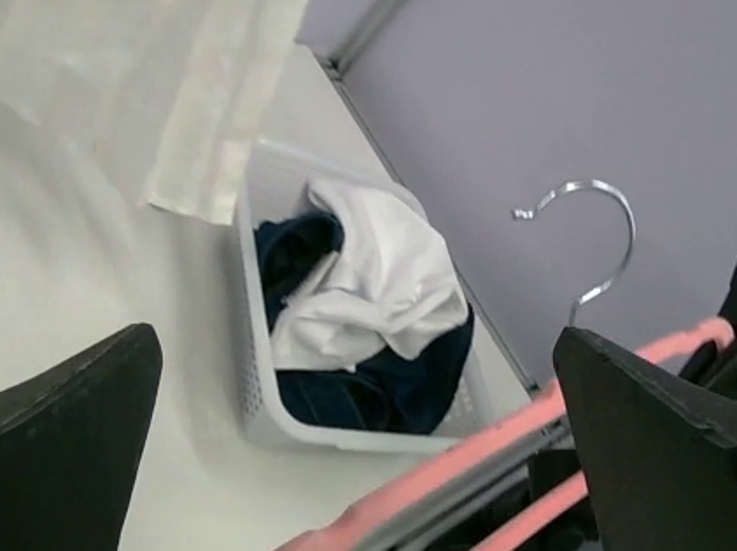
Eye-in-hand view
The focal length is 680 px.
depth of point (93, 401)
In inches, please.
4.5
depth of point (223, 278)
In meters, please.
0.718
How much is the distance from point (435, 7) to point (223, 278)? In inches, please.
24.5
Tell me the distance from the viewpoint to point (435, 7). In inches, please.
42.6
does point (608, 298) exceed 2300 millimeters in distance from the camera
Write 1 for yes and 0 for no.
0
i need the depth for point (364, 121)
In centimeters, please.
119.3
